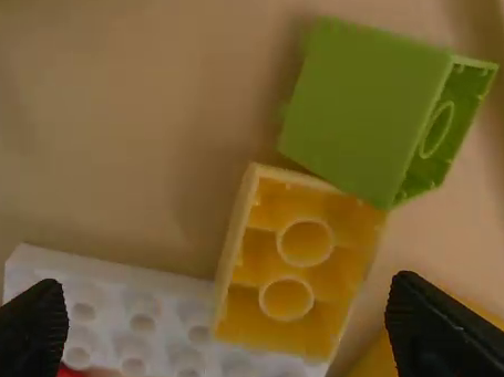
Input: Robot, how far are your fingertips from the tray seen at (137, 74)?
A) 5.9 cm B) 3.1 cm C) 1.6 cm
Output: A) 5.9 cm
